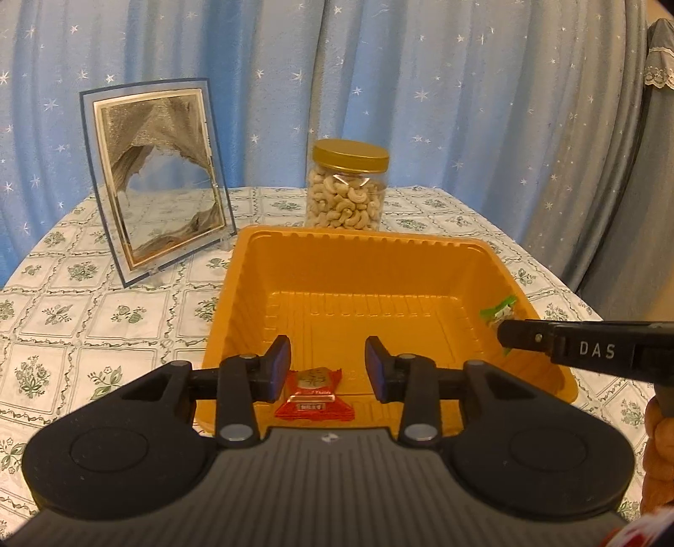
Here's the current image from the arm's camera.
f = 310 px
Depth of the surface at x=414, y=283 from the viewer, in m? 0.340 m
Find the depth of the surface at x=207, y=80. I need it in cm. 33.1 cm
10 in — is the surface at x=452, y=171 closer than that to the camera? No
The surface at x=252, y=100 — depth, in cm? 51.0 cm
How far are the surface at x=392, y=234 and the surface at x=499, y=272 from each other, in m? 0.121 m
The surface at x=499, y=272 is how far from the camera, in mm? 292 mm
